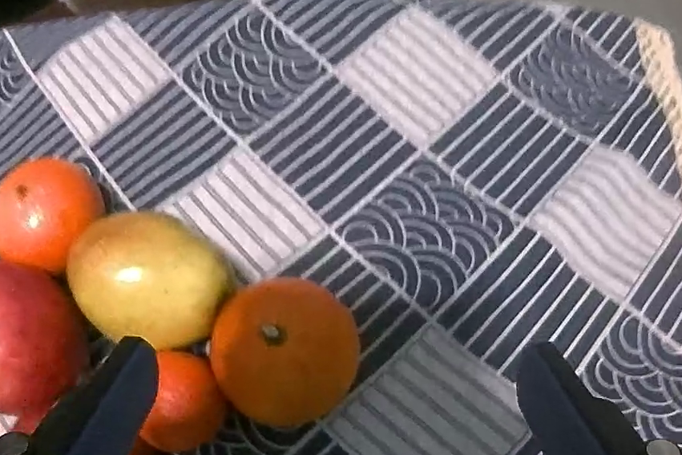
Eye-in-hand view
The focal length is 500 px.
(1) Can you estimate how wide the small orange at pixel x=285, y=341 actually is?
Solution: 0.062 m
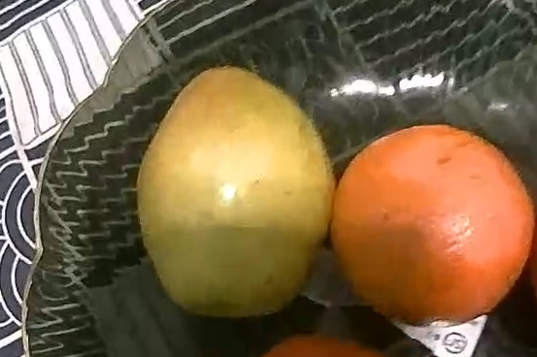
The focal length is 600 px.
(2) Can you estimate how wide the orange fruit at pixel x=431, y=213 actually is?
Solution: 0.060 m
